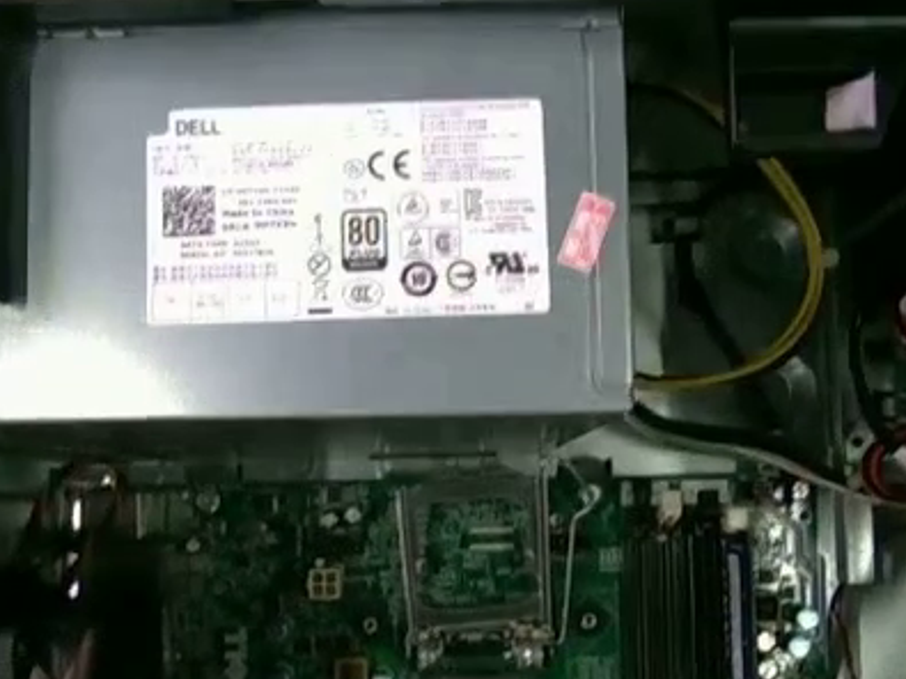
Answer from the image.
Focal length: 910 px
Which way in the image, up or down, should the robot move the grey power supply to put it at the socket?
down
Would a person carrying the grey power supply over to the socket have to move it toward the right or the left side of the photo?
right
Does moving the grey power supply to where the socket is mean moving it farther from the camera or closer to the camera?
farther
